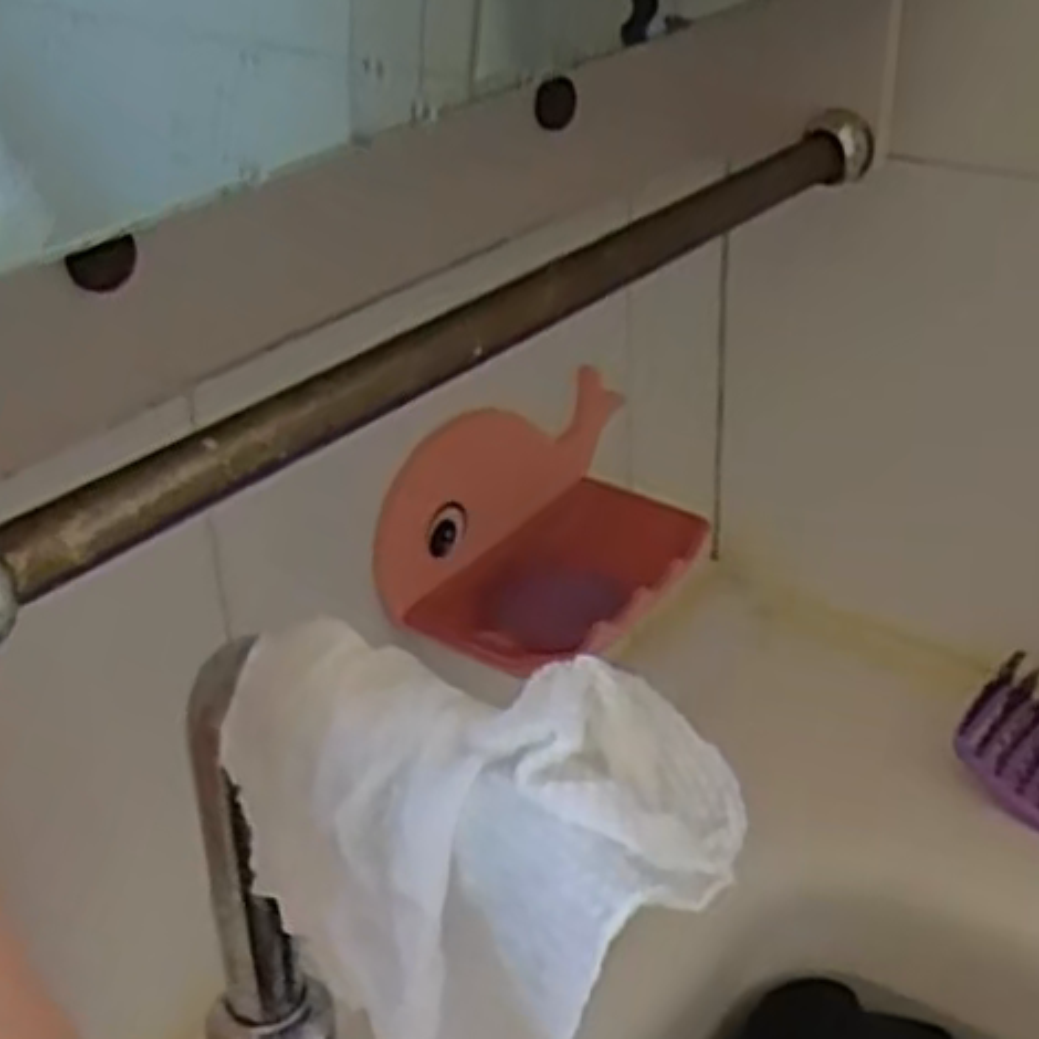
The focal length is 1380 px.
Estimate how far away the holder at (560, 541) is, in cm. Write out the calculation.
Opposite edges: (372, 576), (622, 400)
True span ≈ 12.9 cm
Span in pixels = sqrt((622 - 372)^2 + (576 - 400)^2) = 306 px
Depth = focal length * true span / span in pixels = 1380 * 12.9 / 306 = 58.2 cm
